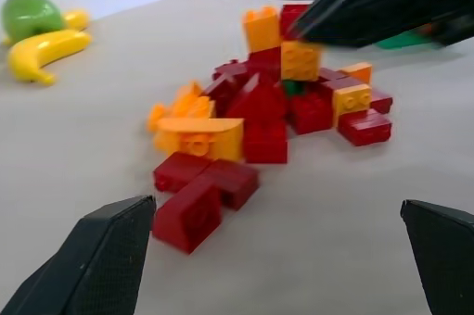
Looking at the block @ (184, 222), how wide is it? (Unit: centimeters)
4.1
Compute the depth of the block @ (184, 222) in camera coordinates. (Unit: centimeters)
18.6
